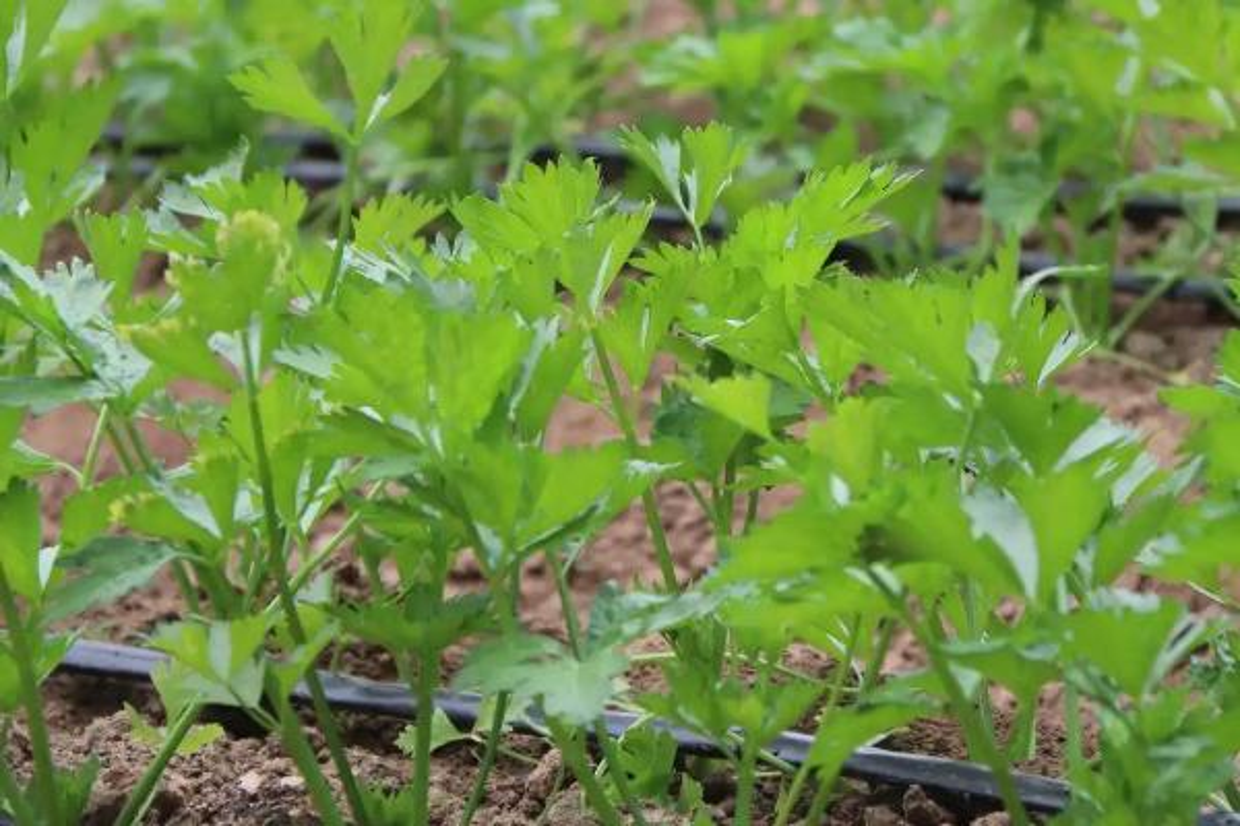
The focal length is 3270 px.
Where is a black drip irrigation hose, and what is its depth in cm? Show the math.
Position in the image: (716, 224)
Endpoints: (137, 157), (1220, 290)
Apparent size = √((1220 - 137)² + (290 - 157)²) = 1091 px
Actual size ≈ 90.0 cm
Distance = focal length × actual size / apparent size = 3270 × 90.0 / 1091 = 269.8 cm
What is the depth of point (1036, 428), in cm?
160.1
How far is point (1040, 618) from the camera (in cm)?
155.7
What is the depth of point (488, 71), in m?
2.615
